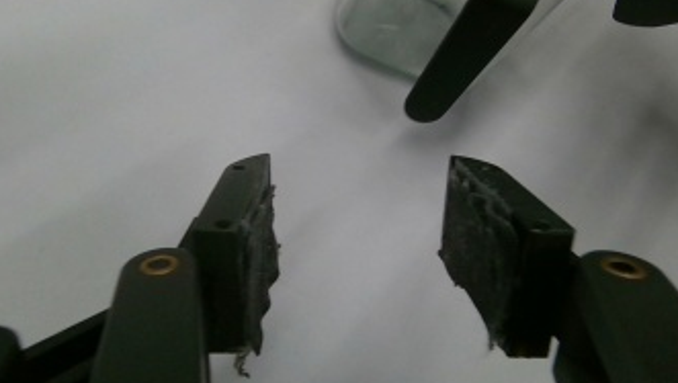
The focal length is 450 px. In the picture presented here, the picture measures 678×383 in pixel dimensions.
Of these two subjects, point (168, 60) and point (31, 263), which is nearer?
point (31, 263)

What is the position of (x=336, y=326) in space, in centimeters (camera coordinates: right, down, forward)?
(-0.1, 4.3, 14.2)

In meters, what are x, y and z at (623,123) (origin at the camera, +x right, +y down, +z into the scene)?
(0.147, -0.035, 0.237)

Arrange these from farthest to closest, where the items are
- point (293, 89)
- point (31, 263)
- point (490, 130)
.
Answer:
point (490, 130) → point (293, 89) → point (31, 263)

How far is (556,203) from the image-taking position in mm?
197

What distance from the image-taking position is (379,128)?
18.2 centimetres

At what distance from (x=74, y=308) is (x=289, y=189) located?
7.5 cm

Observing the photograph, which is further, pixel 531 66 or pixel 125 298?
pixel 531 66

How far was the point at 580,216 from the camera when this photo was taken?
7.82 inches

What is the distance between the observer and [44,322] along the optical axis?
0.115 m

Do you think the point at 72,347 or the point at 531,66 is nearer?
the point at 72,347

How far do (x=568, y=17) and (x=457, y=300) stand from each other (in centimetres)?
19.5

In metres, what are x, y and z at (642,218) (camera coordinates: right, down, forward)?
(0.139, 0.012, 0.212)

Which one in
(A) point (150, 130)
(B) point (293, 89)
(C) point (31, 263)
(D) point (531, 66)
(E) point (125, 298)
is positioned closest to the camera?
(E) point (125, 298)

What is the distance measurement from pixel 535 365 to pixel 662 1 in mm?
164

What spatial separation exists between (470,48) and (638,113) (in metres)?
0.153

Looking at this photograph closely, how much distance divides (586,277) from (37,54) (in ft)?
0.560

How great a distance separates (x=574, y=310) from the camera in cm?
7.5

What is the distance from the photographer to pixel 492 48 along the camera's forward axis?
14.5 cm

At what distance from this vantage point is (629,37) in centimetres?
27.5

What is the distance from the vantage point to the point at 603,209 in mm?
205

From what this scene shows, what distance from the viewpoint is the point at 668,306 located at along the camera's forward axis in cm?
6.5

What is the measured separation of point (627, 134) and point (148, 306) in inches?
9.84
